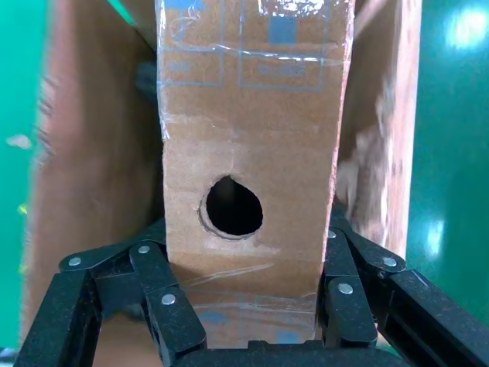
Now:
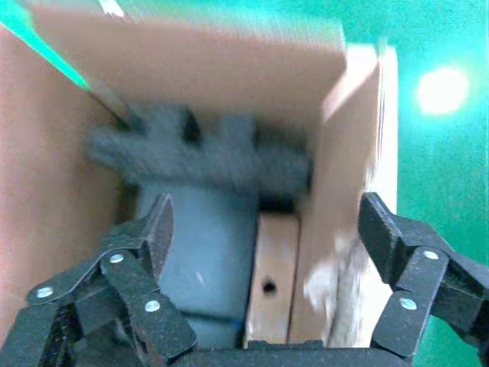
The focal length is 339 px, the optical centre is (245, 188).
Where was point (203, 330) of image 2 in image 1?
hidden
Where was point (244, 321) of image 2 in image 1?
hidden
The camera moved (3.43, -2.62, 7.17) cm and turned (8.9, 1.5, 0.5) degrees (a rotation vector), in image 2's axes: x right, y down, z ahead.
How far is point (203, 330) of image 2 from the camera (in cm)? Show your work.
Match in image 1: hidden, so can't triangulate
Depth ≈ 41.2 cm
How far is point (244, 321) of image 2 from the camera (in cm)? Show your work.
Match in image 1: hidden, so can't triangulate
Depth ≈ 43.1 cm
